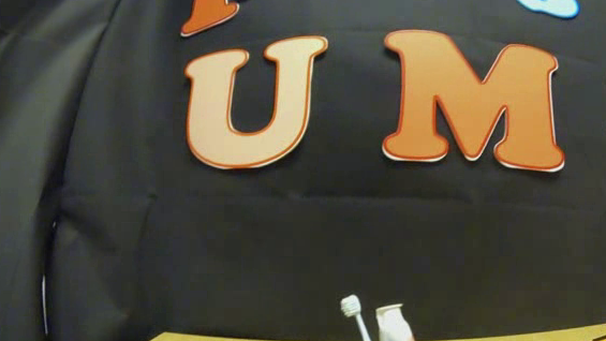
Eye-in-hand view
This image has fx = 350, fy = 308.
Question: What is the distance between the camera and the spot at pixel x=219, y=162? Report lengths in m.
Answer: around 0.68 m

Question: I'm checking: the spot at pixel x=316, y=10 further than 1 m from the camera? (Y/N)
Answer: N

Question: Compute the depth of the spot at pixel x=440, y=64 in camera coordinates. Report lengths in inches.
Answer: around 25 in

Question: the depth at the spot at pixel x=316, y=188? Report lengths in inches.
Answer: around 25 in

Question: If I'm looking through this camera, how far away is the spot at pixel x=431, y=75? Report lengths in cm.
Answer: around 63 cm

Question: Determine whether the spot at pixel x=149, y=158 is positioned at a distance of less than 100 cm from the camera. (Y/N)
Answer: Y

